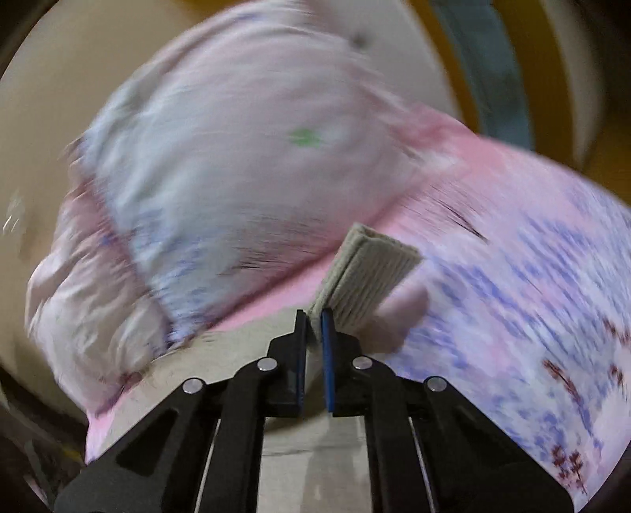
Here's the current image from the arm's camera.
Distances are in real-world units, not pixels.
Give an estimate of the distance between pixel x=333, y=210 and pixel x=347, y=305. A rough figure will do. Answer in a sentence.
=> Taking depth into account, pixel x=333, y=210 and pixel x=347, y=305 are 13 centimetres apart.
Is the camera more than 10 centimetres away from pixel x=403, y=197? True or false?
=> True.
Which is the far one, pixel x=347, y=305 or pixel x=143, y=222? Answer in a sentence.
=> Between pixel x=347, y=305 and pixel x=143, y=222, the object deeper in the scene is pixel x=143, y=222.
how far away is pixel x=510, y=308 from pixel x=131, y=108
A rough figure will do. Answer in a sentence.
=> The real-world distance between pixel x=131, y=108 and pixel x=510, y=308 is approximately 44 centimetres.
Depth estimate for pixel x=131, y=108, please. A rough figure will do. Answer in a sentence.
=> Seen from the camera, pixel x=131, y=108 lies at a depth of 20 centimetres.
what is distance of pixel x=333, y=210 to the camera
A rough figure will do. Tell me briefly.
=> Pixel x=333, y=210 is at a depth of 24 centimetres.
